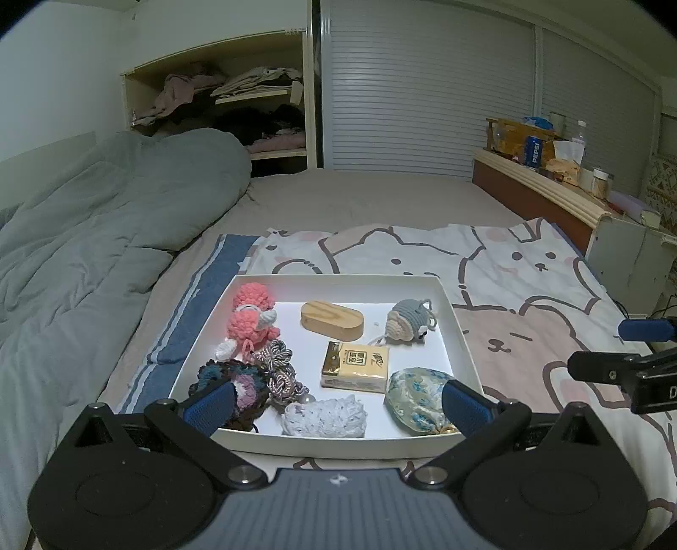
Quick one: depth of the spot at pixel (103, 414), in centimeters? 7.4 cm.
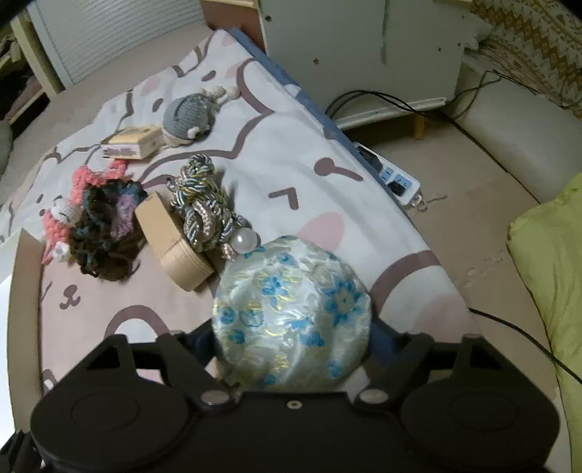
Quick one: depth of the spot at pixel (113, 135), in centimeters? 25.7 cm.
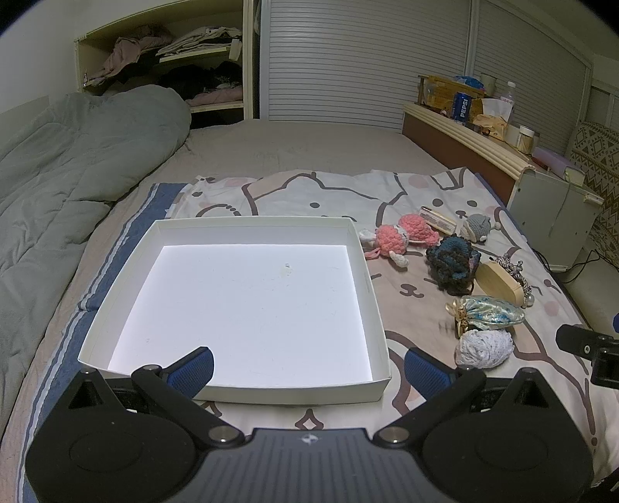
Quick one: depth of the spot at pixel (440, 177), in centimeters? 63.3 cm.
